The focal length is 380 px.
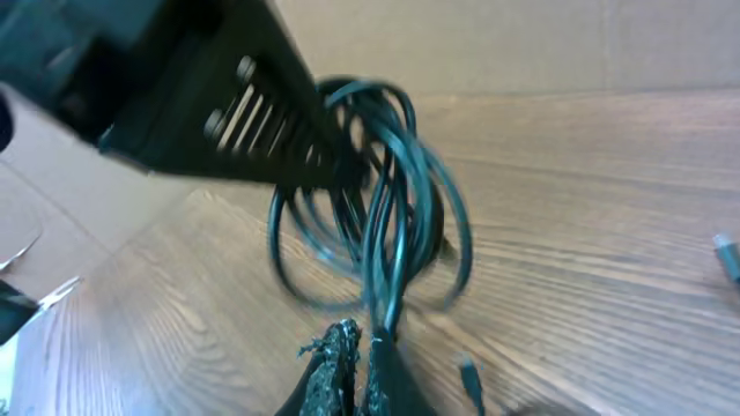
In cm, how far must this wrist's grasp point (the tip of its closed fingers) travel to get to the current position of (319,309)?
33.3

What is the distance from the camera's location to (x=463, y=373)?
0.963 ft

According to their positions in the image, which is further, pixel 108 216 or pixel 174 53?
pixel 108 216

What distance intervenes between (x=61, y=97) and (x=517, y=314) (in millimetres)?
321

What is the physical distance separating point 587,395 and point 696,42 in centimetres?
38.5

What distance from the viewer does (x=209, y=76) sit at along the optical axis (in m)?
0.110

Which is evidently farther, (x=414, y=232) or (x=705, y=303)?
(x=705, y=303)

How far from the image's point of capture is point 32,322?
0.727 meters

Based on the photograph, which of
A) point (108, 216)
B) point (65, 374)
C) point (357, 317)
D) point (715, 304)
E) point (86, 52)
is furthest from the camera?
point (108, 216)

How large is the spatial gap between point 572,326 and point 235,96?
11.37 inches

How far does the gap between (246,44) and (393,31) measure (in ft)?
2.008

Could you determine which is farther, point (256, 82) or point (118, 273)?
point (118, 273)

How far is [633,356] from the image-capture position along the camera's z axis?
25.4 centimetres

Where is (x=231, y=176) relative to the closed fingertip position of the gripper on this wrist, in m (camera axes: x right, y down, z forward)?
(-0.044, -0.045, 0.027)

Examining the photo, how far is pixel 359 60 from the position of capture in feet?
2.564

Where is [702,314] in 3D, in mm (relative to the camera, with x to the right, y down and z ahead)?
(229, 74, 254)

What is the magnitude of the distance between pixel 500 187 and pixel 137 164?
39.4 cm

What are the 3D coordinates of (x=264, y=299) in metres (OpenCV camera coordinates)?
(-0.128, 0.117, 0.468)

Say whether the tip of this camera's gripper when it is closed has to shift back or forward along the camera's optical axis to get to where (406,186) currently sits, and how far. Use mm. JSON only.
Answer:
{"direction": "forward", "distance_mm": 54}

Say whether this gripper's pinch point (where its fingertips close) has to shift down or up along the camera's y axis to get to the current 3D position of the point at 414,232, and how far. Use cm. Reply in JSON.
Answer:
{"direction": "up", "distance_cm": 2.5}

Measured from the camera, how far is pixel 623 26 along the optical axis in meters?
0.423

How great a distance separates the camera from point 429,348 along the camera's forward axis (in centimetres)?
32.4

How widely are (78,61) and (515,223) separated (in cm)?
37.7

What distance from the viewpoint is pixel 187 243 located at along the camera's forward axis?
683 millimetres

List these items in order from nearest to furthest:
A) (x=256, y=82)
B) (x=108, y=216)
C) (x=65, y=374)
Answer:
(x=256, y=82)
(x=65, y=374)
(x=108, y=216)

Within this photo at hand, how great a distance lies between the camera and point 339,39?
783 mm

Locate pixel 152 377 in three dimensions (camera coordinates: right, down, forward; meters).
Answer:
(-0.262, 0.208, 0.453)
